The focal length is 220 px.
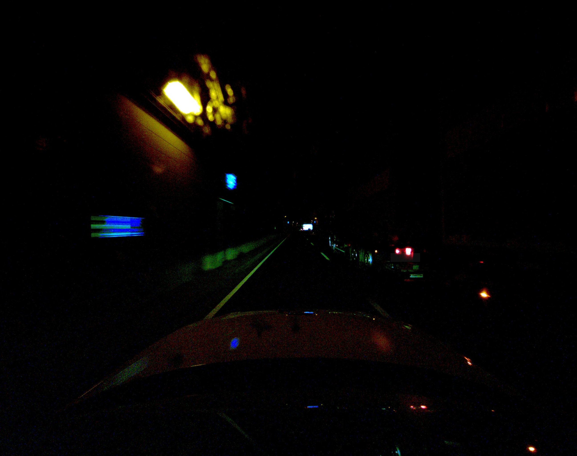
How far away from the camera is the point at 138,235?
3.74m

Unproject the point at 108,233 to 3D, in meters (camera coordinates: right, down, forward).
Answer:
(-2.67, 0.10, 3.14)

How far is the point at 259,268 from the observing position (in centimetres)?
822

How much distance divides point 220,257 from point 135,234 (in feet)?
13.9

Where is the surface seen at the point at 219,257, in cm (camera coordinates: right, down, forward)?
(-262, 110, 778)

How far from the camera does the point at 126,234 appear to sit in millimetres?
3495

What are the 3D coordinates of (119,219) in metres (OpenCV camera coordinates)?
(-2.68, -0.11, 3.35)

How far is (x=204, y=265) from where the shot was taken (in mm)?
6406

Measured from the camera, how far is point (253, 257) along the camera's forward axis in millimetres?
10060

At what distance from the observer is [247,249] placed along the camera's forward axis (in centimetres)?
1217

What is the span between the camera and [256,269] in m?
8.07

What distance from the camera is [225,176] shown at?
8.53 m

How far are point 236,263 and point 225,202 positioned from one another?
2429 mm

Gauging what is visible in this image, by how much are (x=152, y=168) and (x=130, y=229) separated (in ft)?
4.22

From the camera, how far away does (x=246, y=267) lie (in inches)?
324
